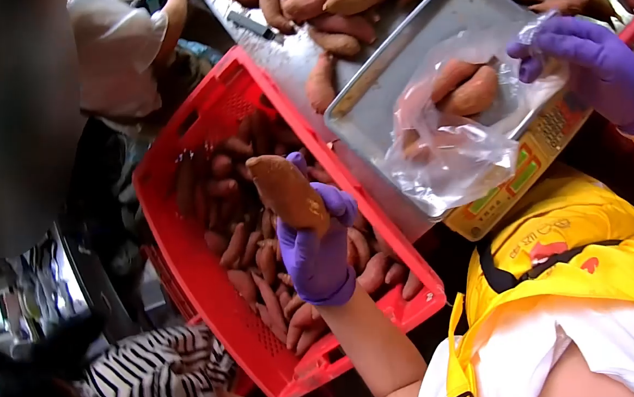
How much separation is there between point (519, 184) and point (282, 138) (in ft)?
1.776

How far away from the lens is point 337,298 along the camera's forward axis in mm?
377

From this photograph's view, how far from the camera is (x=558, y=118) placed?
41.5 centimetres

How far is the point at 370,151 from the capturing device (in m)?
0.504

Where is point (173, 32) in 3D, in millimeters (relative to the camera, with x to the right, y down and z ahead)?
(-356, -358, 654)

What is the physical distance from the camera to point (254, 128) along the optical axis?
0.801 meters

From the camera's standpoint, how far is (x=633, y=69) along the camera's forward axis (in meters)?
0.154

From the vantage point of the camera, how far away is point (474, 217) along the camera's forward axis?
0.491 meters

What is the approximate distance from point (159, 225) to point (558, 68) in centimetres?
81.9

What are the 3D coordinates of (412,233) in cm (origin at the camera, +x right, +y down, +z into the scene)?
(17.3, 6.5, 59.6)

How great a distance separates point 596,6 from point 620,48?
0.404 metres

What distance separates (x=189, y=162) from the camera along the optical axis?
0.773 m

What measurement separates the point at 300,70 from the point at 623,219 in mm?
637

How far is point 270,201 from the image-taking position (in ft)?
0.886

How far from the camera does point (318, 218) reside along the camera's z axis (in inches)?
11.41

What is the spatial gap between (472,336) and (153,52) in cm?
74.2

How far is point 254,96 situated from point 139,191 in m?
0.374

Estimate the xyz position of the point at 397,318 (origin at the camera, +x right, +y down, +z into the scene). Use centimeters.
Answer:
(12.7, 20.4, 52.8)
